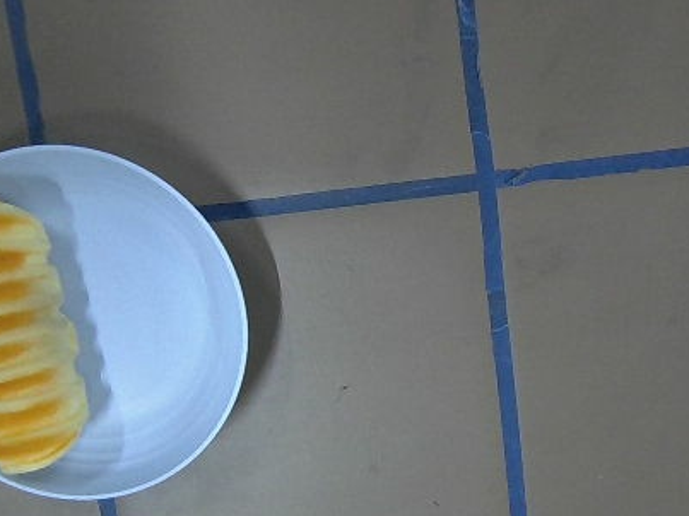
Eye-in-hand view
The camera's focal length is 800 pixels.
Report the depth value at the surface at x=53, y=410.
Around 454 millimeters.
Checking: how far is the surface at x=659, y=204 from my camera right now?
Around 426 millimeters.
What's the z-distance of the surface at x=407, y=287 from the camera?
Around 452 millimeters.
Say the depth of the surface at x=491, y=122.
Around 433 millimeters.
Distance of the surface at x=53, y=410 relative to the surface at x=429, y=258?
Around 224 millimeters.
Judging from the image, how far is the surface at x=659, y=204 from the surface at x=491, y=122?
Around 103 millimeters.
Estimate the camera's range to the surface at x=392, y=139.
Around 441 millimeters.
